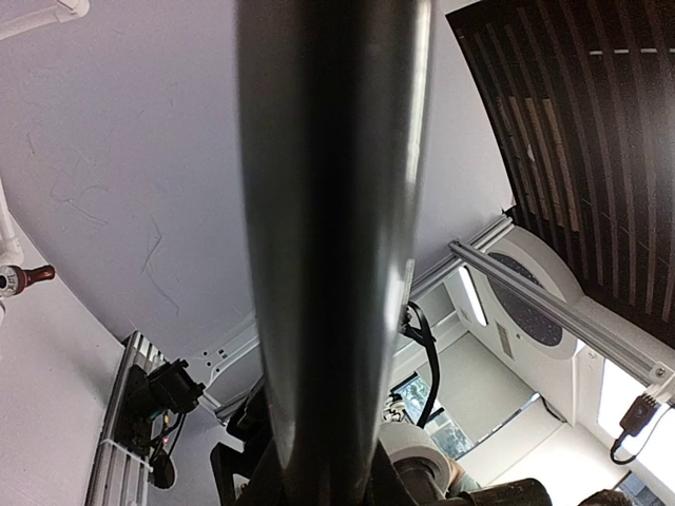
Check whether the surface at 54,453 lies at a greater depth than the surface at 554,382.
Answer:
no
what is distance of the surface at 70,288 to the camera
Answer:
0.588 m
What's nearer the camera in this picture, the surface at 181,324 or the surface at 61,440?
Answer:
the surface at 61,440
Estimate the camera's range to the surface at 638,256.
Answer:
1.642 m
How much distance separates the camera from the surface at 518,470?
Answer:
3.588 m
